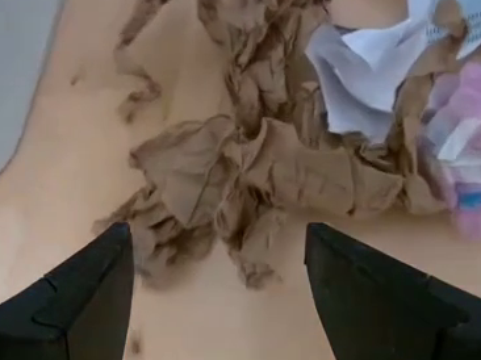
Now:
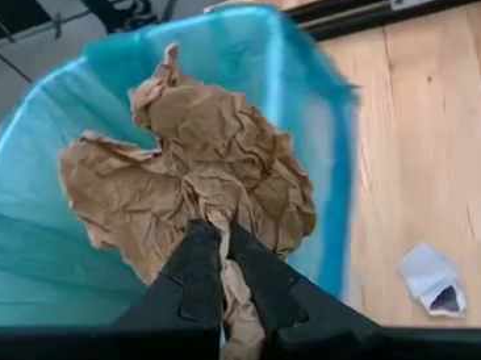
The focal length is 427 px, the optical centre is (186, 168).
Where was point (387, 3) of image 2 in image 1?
out of view
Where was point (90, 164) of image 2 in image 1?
moved
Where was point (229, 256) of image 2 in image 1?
on the gripper
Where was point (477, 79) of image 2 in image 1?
out of view
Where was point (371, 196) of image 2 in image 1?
out of view
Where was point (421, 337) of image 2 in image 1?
on the gripper
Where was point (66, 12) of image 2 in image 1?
out of view
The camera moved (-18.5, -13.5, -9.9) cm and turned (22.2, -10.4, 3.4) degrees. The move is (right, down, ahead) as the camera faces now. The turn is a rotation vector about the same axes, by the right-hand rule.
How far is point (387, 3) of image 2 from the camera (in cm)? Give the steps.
In image 1: out of view, so can't triangulate
Depth ≈ 57.8 cm
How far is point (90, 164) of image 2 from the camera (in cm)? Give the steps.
In image 1: it moved, so can't triangulate
Depth ≈ 14.0 cm
